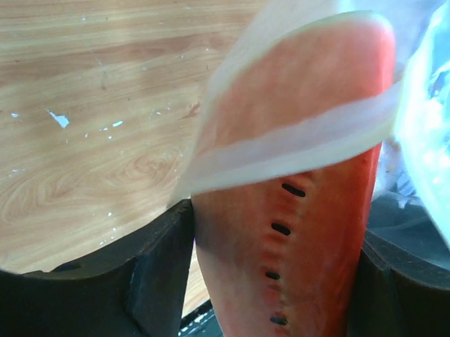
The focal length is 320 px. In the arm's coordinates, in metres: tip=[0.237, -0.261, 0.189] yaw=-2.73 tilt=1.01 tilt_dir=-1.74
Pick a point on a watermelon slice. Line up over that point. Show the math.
Watermelon slice: pixel (279, 240)
Spot straight below the gripper: (132, 177)
Offset right in the image ≈ -0.027 m (as if seen from straight overhead; perspective puts the point's pixel right of the landing spot)
Offset up in the image ≈ 0.002 m
Image right, in the arm's axes = (cos(yaw), sin(yaw)) = (cos(-2.73), sin(-2.73)) = (-0.916, -0.400)
Image up, in the arm's axes = (-sin(yaw), cos(yaw)) = (0.400, -0.916)
Move = offset right · image right + offset up · image up = -0.027 · (-0.916, -0.400) + 0.002 · (0.400, -0.916) = (0.026, 0.009) m
Goal = tip + move = (0.237, -0.261) + (0.026, 0.009) = (0.263, -0.252) m
Length of the move = √(0.026² + 0.009²) = 0.028 m
Lined up already (within 0.02 m)? 0.028 ≥ 0.02, so no
